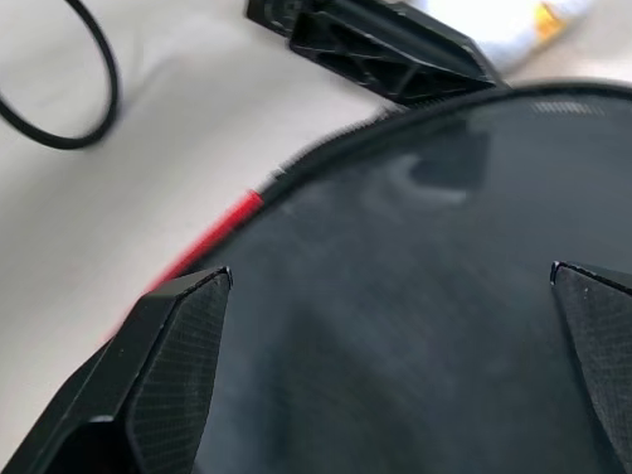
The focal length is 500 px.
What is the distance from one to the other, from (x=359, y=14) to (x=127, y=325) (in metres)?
0.14

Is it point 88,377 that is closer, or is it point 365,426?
point 88,377

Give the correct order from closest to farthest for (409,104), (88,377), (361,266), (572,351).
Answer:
(88,377) < (572,351) < (361,266) < (409,104)

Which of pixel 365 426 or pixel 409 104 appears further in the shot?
pixel 409 104

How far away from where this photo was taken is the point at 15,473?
0.183 ft

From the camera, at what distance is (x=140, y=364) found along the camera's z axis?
65 mm

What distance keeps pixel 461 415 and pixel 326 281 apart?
0.153ft

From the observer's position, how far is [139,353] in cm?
6.7

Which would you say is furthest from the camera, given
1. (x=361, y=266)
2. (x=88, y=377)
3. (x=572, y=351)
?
(x=361, y=266)

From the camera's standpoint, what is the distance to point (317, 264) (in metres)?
0.14

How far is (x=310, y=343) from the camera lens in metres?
0.12

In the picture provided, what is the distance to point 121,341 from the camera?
0.230 feet

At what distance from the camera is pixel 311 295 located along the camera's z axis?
0.419 feet

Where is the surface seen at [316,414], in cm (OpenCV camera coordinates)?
(0.0, 3.9, 11.0)

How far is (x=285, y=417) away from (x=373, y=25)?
0.13m

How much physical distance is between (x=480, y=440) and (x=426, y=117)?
0.10 metres

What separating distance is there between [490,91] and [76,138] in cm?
17.6

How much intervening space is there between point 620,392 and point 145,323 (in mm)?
76

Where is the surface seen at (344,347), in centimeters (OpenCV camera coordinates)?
(0.7, 2.6, 11.7)

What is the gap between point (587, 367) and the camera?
9.0 centimetres

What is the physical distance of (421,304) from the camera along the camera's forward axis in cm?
12.2

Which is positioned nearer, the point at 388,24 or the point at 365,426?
the point at 365,426

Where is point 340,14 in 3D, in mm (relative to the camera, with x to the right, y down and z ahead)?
(8, -75, 168)
